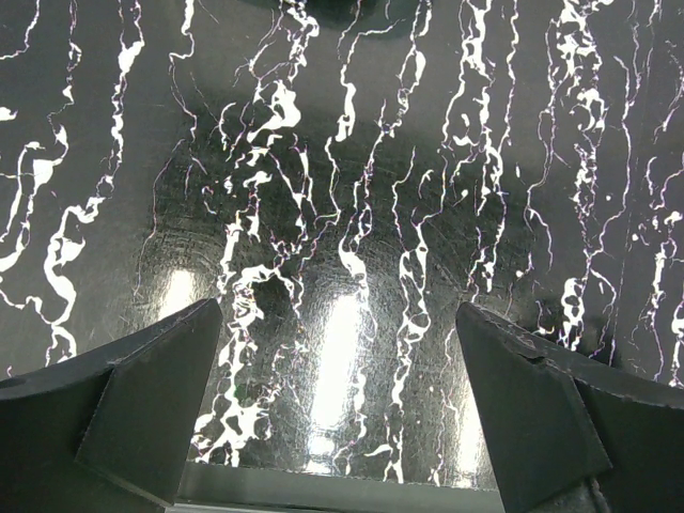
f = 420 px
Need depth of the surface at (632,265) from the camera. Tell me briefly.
Roughly 40.9 cm.
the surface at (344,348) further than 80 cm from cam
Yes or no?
No
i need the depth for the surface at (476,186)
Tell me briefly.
Maybe 37.8 cm.
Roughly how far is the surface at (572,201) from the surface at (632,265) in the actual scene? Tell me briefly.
9.1 cm
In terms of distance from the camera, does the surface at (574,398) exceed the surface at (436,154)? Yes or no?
No
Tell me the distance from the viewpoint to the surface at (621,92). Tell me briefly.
Somewhere near 41.7 cm.
